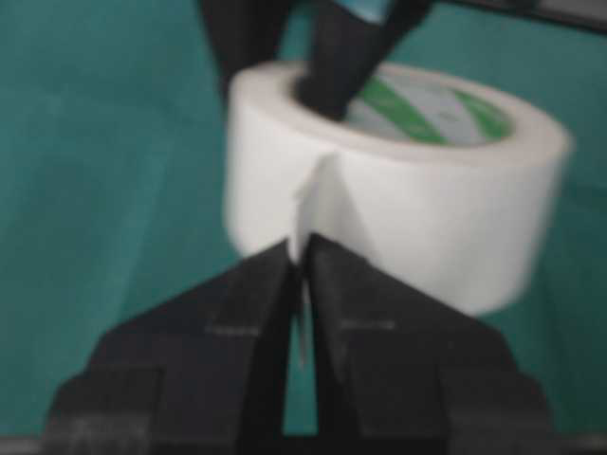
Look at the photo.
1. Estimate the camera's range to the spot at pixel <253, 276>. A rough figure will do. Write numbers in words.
Eleven centimetres
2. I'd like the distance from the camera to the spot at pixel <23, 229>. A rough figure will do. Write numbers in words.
Thirty-five centimetres
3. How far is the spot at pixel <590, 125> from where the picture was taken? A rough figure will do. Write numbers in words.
Forty-nine centimetres
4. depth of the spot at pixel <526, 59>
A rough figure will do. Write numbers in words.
Fifty-five centimetres
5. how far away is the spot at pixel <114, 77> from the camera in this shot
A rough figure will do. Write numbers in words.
Forty-four centimetres
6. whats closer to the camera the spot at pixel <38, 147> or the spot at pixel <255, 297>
The spot at pixel <255, 297>
